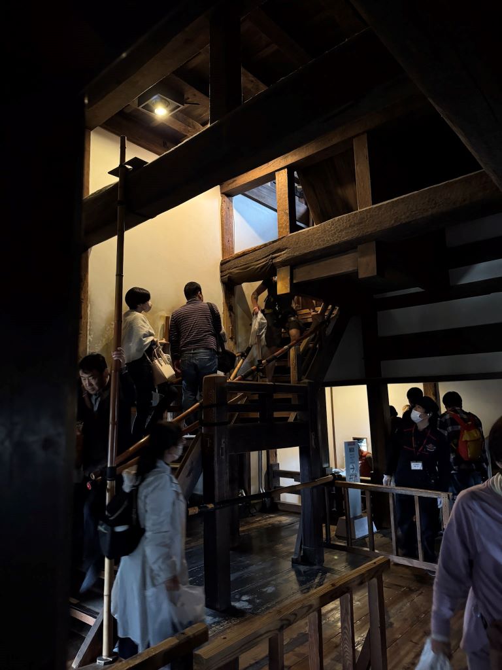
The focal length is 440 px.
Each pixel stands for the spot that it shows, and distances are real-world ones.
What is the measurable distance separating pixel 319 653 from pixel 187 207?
21.6 feet

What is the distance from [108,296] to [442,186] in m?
4.36

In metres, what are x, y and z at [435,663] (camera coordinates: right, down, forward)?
(0.73, 1.29, 1.72)

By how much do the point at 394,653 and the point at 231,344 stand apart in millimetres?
5119

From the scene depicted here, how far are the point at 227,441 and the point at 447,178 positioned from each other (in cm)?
479

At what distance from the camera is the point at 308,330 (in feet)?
22.7

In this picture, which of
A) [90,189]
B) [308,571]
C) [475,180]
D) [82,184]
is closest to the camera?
[82,184]

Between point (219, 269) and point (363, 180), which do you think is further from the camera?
point (219, 269)

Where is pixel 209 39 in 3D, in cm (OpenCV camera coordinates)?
(-37, -260, 385)

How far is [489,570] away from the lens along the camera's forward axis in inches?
70.4

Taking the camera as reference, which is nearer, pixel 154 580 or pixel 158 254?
pixel 154 580

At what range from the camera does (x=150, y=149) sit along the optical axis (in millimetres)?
6996

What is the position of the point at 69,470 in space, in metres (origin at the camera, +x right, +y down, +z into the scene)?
(-0.24, 0.18, 0.58)

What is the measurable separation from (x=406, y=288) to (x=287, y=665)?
5.54 meters

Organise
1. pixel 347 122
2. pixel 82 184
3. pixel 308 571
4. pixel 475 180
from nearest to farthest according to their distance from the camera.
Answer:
pixel 82 184 → pixel 347 122 → pixel 475 180 → pixel 308 571

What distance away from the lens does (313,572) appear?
502 centimetres

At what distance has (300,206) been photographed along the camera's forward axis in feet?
33.6

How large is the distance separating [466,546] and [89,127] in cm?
626

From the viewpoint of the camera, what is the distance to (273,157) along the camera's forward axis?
285cm

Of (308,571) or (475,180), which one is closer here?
(475,180)

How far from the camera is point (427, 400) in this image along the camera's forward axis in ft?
17.8

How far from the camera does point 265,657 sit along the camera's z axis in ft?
11.7

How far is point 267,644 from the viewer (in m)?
3.96
